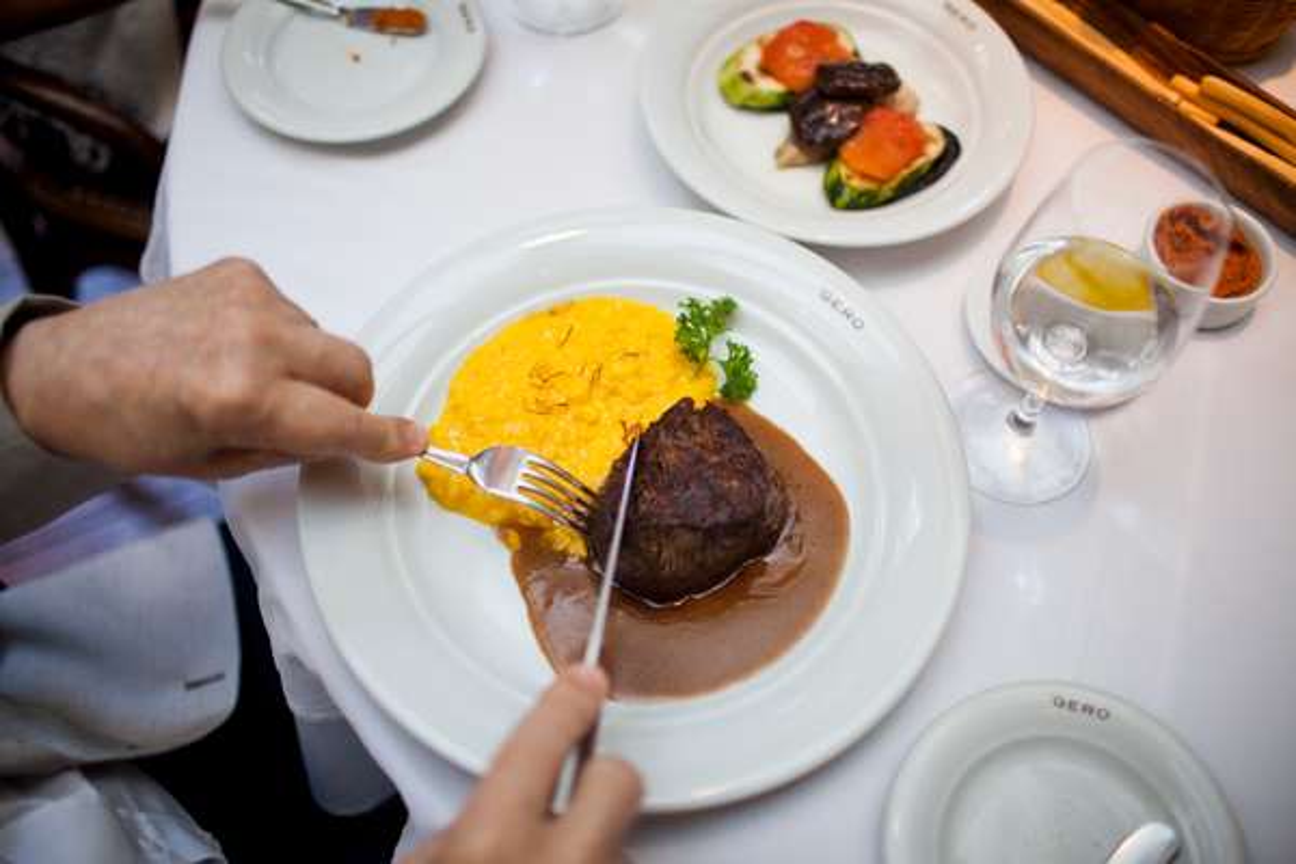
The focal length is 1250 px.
Any idea how wide the white dinner plate at (467,586) is? Round it. Approximately 30 cm.
Give the depth of the wine glass at (1089,312) relative to the camera. Round it. It's 59 cm away.
Before I pick it up, is the wine glass at (1089,312) wider than 20 cm? True or false? False
How long is the grilled zucchini slice at (899,184), as best you can tell? Round it. About 8 cm.
The silver knife at (595,638) and the white dinner plate at (467,586): which of them is farther from the lens? The white dinner plate lies farther out.
